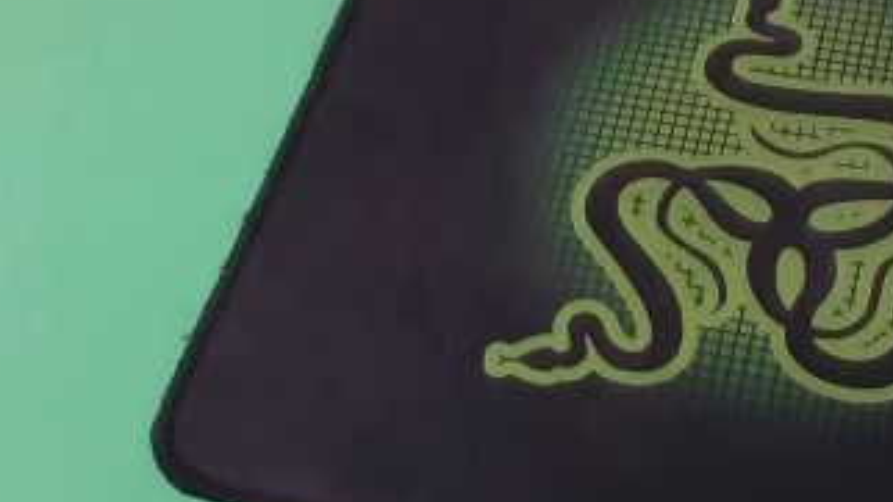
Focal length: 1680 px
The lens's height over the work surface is 352 mm.
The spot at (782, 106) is 0 mm above the work surface.
